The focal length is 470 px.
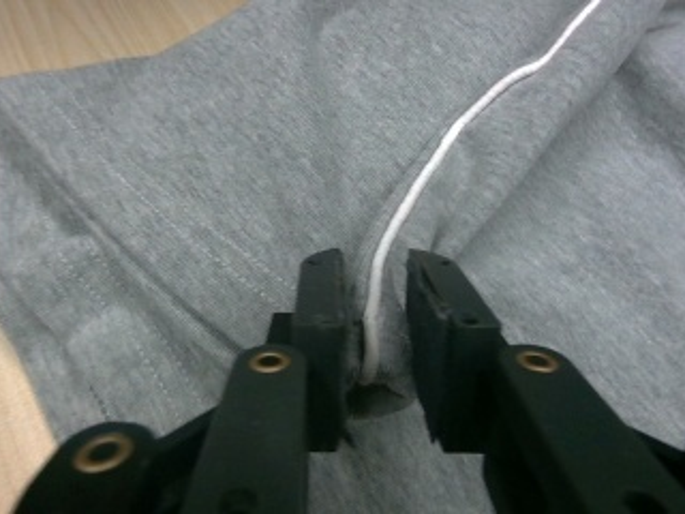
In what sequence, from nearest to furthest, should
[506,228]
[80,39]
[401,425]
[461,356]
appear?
[461,356], [401,425], [506,228], [80,39]

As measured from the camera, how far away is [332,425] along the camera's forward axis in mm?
75

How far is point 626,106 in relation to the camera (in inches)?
6.33

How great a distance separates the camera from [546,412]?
0.189 ft

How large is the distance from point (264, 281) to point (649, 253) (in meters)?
0.115

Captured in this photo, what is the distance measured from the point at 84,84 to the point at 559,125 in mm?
149

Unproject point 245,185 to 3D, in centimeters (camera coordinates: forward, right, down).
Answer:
(12.1, -2.6, -1.9)

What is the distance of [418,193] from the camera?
4.34 inches

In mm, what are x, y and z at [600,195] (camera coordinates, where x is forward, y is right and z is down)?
(146, 81, -19)

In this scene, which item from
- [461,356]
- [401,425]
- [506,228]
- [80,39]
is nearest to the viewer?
[461,356]

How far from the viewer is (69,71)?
6.08 inches

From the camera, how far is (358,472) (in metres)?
0.112

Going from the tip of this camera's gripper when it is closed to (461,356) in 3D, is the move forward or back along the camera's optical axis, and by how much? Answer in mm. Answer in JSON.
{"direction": "back", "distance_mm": 42}

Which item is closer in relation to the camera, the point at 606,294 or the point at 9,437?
the point at 9,437

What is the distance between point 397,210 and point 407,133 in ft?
0.102

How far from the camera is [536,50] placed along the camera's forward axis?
5.73 inches

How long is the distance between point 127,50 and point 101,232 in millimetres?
77

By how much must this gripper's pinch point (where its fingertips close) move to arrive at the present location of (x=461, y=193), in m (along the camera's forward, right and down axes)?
(0.002, 0.022, -0.022)

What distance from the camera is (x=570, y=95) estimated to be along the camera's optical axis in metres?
0.131

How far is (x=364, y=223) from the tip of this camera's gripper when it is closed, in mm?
14

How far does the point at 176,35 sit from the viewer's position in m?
0.169

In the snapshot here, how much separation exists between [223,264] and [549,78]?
105 millimetres

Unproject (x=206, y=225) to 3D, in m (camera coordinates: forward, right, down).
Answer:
(0.114, -0.033, -0.008)

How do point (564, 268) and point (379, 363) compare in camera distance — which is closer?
point (379, 363)

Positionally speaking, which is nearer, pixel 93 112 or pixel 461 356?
pixel 461 356

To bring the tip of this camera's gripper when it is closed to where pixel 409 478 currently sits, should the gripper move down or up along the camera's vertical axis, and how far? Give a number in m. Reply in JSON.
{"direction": "down", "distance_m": 0.047}

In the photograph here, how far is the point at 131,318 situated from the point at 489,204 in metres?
0.096
